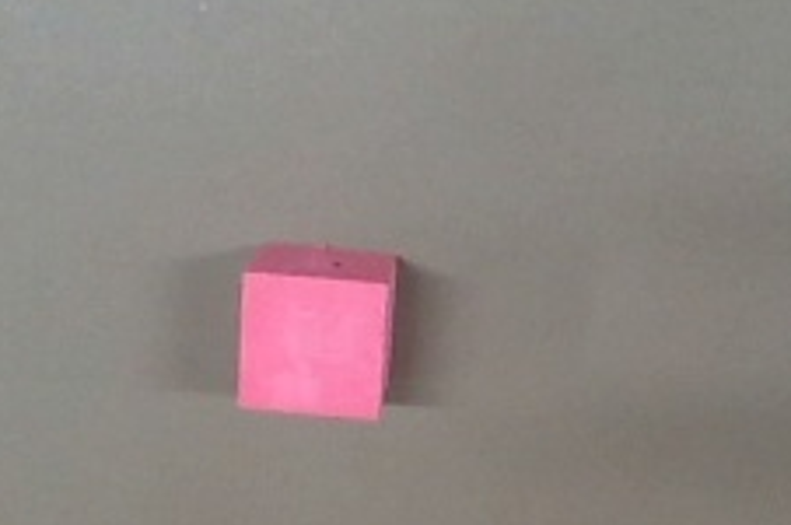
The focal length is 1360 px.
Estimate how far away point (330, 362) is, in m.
0.563
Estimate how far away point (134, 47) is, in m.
0.591
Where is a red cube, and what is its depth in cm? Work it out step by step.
Pixel: (316, 334)
Opposite edges: (239, 325), (392, 339)
Apparent size = √((392 − 239)² + (339 − 325)²) = 154 px
True size ≈ 6.4 cm
Depth = focal length × true size / apparent size = 1360 × 6.4 / 154 = 56.5 cm
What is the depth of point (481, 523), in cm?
64.2
